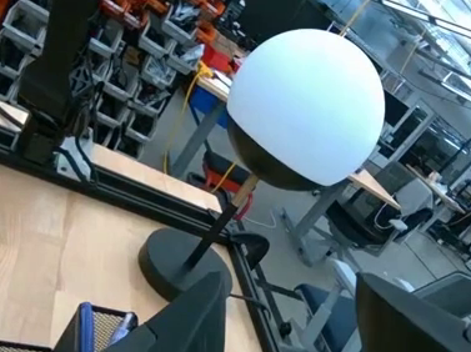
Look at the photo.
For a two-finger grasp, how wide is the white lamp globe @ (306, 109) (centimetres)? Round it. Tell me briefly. Roughly 19cm.
